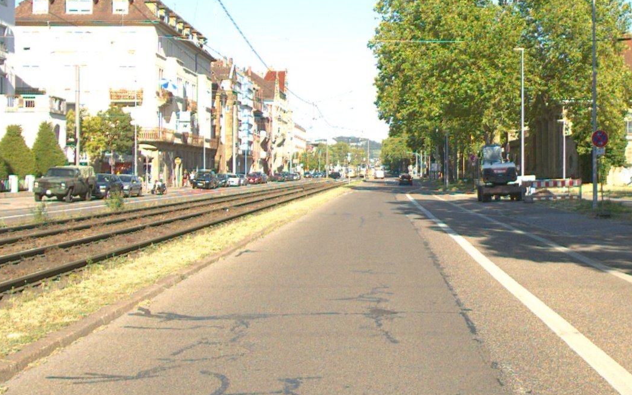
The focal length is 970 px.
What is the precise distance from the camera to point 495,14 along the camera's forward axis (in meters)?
64.0

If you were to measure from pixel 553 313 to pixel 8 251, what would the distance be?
12.8 m

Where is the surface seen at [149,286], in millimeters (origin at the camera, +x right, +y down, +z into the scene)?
(-2049, 1049, 12240)

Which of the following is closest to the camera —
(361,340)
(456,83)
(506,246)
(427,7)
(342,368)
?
(342,368)

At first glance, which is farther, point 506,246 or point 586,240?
point 586,240

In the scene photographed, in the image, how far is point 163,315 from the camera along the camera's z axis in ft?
34.0

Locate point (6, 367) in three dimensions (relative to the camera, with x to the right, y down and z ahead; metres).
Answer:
(-2.22, 1.17, 7.22)

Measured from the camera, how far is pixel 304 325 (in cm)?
977

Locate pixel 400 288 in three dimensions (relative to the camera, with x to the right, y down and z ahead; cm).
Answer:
(111, 114, 1274)

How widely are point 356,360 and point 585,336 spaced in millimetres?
2494

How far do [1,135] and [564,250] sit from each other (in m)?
59.8

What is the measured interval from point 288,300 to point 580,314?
3421 millimetres

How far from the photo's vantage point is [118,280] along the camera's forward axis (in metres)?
13.2

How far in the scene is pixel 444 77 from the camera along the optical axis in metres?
62.5

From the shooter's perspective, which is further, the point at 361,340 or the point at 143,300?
the point at 143,300

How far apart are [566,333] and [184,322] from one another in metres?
3.76

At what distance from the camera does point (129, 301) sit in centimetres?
1091

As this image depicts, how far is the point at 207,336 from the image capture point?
9.08m

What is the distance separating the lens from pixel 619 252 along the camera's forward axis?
751 inches

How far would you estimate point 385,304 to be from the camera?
1129 cm

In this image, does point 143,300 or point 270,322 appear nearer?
point 270,322

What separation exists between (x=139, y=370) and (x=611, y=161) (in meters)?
74.6

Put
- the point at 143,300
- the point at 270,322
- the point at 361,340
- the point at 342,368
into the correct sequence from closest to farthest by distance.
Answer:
the point at 342,368 < the point at 361,340 < the point at 270,322 < the point at 143,300
